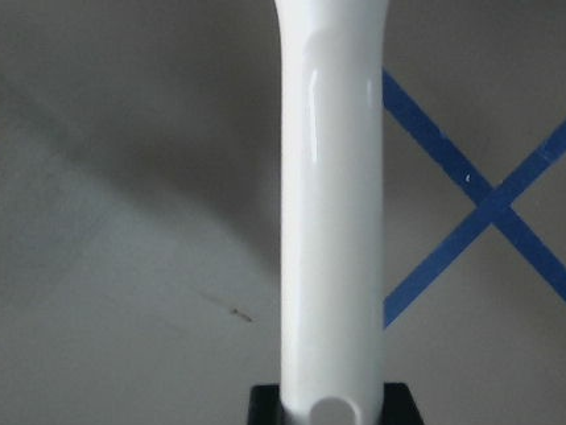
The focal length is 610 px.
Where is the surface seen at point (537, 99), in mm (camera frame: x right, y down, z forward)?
(106, -47, 252)

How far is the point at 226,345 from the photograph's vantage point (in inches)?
10.43

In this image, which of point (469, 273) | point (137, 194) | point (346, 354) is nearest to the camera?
point (346, 354)

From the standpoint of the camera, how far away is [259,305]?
10.31 inches

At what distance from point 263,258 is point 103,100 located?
8.9 cm

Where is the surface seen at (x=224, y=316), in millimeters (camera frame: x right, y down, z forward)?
(-25, 44, 261)

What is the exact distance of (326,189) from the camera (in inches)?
5.47

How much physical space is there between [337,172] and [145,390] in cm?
16.8

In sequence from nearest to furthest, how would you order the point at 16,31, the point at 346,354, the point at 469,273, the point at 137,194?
1. the point at 346,354
2. the point at 16,31
3. the point at 137,194
4. the point at 469,273

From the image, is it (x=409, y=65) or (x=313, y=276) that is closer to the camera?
(x=313, y=276)

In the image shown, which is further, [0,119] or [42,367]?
[42,367]

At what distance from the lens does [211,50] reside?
23.0 centimetres

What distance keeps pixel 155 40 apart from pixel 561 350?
0.229m

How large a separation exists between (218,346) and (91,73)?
0.406ft

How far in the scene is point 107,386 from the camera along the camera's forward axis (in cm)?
26.2

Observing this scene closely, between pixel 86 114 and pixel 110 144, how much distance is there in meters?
0.014

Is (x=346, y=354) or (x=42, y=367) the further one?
(x=42, y=367)

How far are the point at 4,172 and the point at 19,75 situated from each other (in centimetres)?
3.7

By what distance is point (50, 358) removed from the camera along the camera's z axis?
0.836 ft

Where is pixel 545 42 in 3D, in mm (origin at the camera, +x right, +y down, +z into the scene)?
(107, -69, 246)

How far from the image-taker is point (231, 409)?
0.900ft

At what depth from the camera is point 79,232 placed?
0.794ft

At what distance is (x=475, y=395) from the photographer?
290 mm
